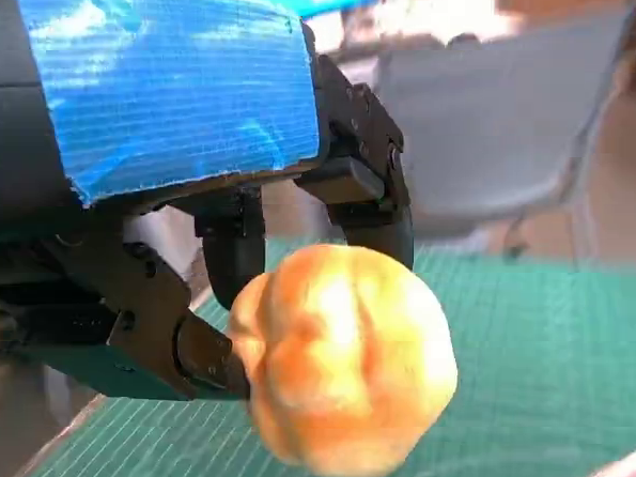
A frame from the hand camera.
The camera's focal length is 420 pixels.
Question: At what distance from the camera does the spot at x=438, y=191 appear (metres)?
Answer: Estimated at 0.920 metres.

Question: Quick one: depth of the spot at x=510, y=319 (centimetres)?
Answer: I'd estimate 27.6 centimetres.

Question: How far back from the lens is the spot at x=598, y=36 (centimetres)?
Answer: Maybe 76.3 centimetres.

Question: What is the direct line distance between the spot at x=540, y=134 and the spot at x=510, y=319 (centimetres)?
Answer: 71.5 centimetres

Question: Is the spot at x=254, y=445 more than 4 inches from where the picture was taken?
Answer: Yes

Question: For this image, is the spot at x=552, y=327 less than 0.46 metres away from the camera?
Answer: Yes

